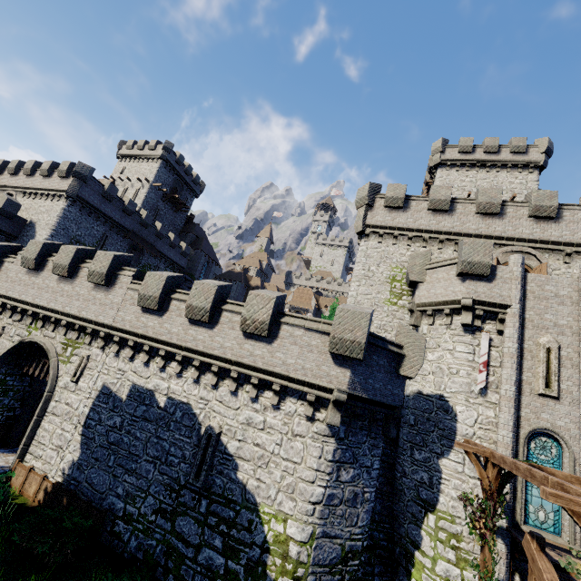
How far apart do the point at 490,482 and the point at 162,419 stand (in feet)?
42.6

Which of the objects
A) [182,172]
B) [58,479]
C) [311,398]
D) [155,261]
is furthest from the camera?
[182,172]

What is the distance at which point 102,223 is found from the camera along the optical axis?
1357 inches

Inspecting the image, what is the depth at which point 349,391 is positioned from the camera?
11.2 metres

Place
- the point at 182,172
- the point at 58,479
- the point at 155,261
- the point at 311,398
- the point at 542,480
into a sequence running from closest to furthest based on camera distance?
the point at 542,480, the point at 311,398, the point at 58,479, the point at 155,261, the point at 182,172

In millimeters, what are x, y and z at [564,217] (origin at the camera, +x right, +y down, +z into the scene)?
(17151, -4579, 18203)

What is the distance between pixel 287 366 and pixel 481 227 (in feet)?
54.2

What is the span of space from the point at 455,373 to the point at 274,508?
10.3 meters

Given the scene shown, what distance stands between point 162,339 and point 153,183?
4143 centimetres

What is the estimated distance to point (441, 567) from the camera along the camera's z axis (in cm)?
1210

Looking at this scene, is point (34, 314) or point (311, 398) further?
point (34, 314)

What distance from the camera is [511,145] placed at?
31594mm

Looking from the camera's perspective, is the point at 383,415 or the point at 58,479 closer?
the point at 383,415

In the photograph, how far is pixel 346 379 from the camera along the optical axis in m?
11.3

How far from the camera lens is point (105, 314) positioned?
15445 millimetres

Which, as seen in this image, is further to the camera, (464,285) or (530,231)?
(530,231)

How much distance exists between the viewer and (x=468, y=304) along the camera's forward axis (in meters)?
14.6

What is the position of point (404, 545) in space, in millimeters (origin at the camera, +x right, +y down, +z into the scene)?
(5310, 11868, 13539)

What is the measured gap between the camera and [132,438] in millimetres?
13250

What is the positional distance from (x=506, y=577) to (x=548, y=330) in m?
10.3

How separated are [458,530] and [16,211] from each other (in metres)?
43.5

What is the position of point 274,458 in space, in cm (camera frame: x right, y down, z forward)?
(-62, 661, 1140)

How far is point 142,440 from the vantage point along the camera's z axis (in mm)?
13086
